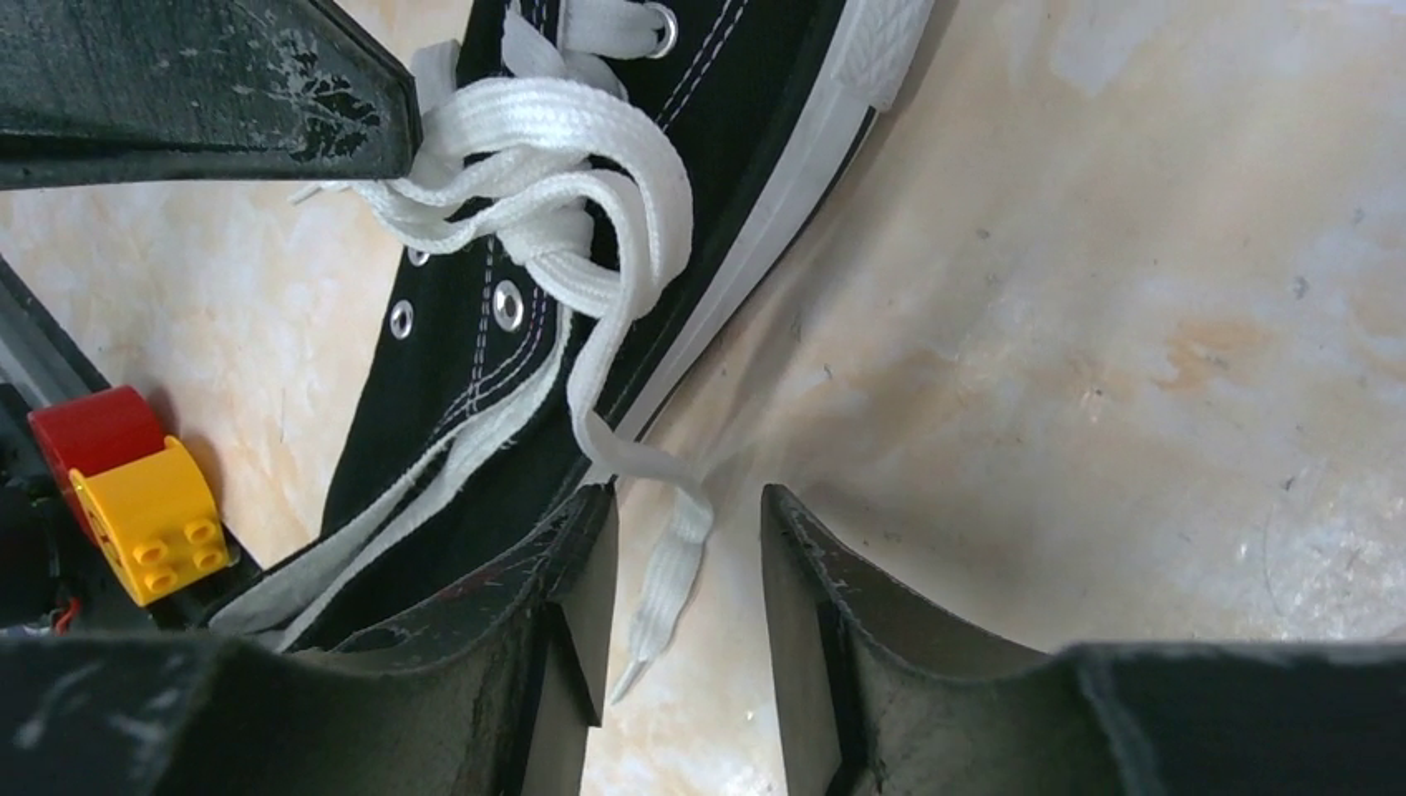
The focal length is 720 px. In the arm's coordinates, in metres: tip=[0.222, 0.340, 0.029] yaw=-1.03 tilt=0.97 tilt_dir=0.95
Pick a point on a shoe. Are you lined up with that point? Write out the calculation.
Shoe: at (647, 128)
Where the gripper would land if lowered vertically: (722, 492)
Error right in the image ≈ 0.020 m, after correcting for the viewing angle (in raw pixels, the point is left of the landing spot)
Error up in the image ≈ 0.059 m
Image right, in the arm's axes = (cos(yaw), sin(yaw)) = (cos(-1.03), sin(-1.03)) = (0.515, -0.857)
Image up, in the arm's axes = (-sin(yaw), cos(yaw)) = (0.857, 0.515)
Move = error right * image right + error up * image up = 0.020 * (0.515, -0.857) + 0.059 * (0.857, 0.515) = (0.061, 0.013) m
Goal = tip + move = (0.222, 0.340) + (0.061, 0.013) = (0.283, 0.353) m
Distance to move = sqrt(0.061^2 + 0.013^2) = 0.062 m
Lined up (within 0.02 m)? 0.062 >= 0.02, so no
